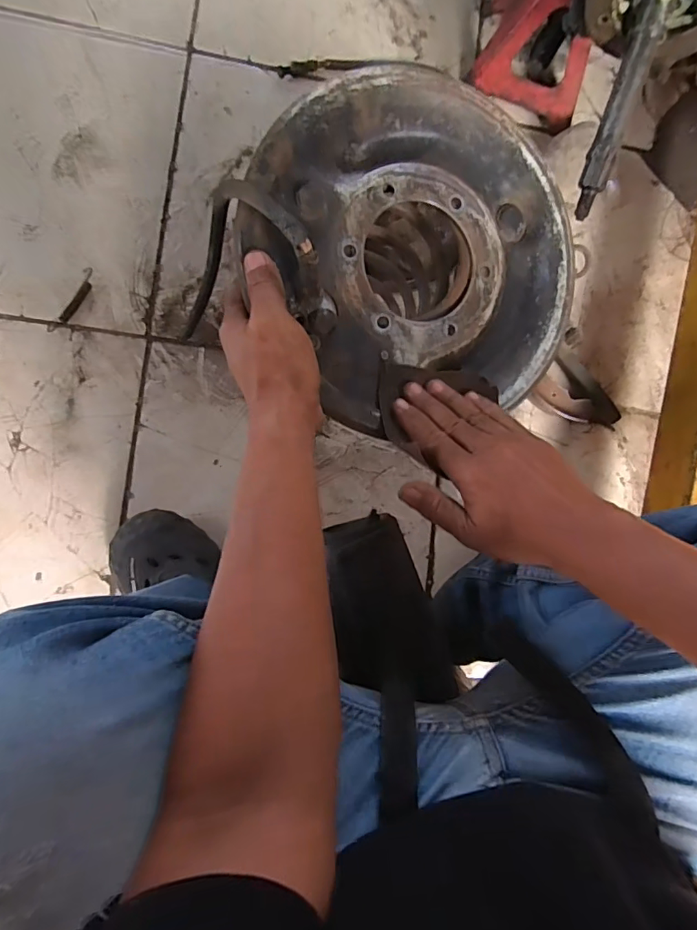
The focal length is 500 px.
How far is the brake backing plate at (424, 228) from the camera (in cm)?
37.3
